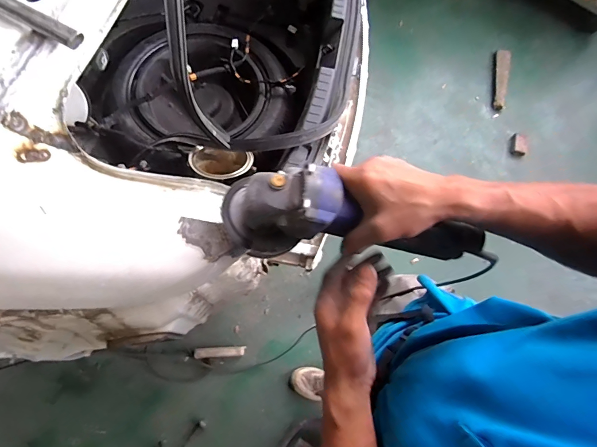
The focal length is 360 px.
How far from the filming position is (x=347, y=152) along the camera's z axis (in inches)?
43.00

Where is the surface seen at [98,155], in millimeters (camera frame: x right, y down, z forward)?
(-634, -217, 1144)

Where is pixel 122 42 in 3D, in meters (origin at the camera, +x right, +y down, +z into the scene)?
(-0.576, -0.593, 1.183)

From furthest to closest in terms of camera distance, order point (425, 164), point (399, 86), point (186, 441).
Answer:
1. point (399, 86)
2. point (425, 164)
3. point (186, 441)

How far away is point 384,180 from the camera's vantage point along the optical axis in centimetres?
35.1

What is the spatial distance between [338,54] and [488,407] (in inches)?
34.07

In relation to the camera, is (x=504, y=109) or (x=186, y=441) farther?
(x=504, y=109)

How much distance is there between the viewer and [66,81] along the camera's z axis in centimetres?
45.5

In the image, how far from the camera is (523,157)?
168.3 cm

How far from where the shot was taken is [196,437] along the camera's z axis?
4.165 ft

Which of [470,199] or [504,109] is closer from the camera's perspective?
[470,199]

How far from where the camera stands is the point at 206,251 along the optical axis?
0.44 metres

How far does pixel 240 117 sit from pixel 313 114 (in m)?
0.46

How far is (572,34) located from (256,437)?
8.548ft

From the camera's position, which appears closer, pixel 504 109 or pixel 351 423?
pixel 351 423

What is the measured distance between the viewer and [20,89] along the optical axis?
0.42m

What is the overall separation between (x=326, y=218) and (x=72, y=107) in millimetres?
1053

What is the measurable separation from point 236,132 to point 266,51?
0.30 meters

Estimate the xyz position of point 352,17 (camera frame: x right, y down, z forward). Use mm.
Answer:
(151, -573, 1003)

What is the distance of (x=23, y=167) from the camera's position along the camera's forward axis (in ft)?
1.39

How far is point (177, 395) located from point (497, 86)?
204.6 cm

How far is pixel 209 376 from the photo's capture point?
1324 mm

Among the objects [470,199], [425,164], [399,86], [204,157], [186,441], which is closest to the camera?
[470,199]
